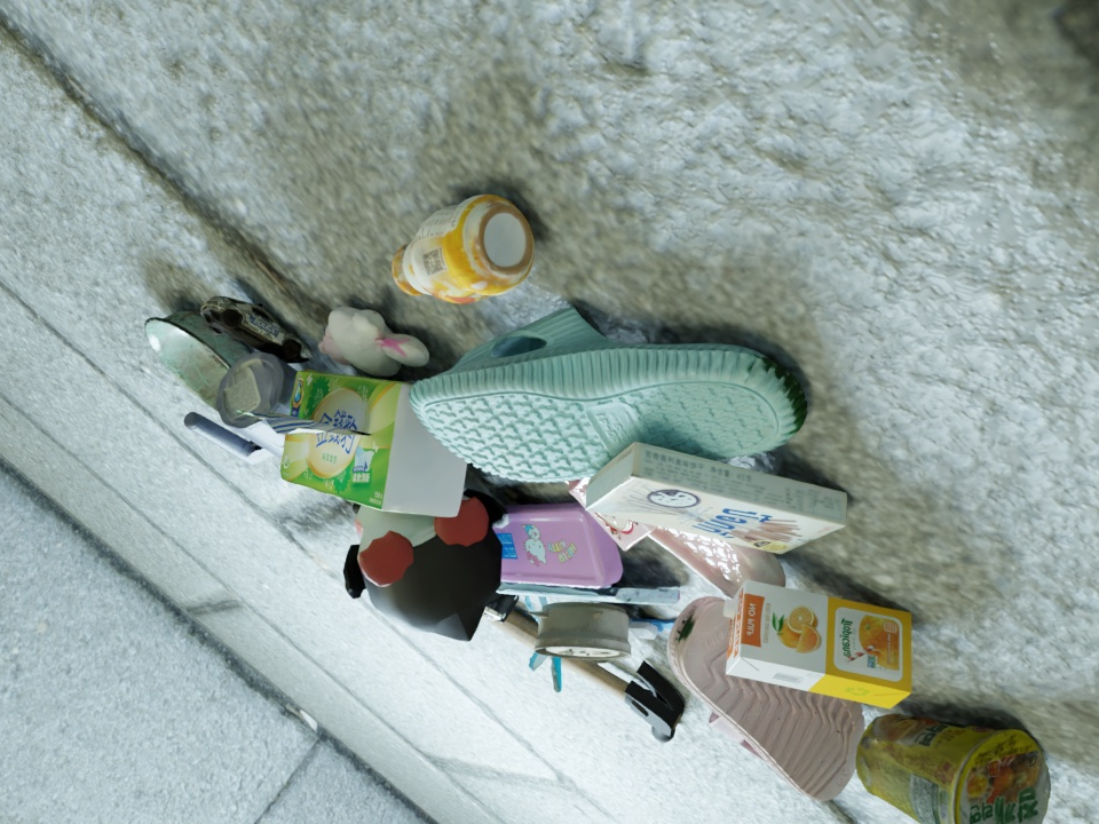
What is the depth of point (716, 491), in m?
0.677
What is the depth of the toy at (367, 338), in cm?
87.7
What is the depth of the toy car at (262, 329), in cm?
99.8
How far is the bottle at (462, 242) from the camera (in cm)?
67.7
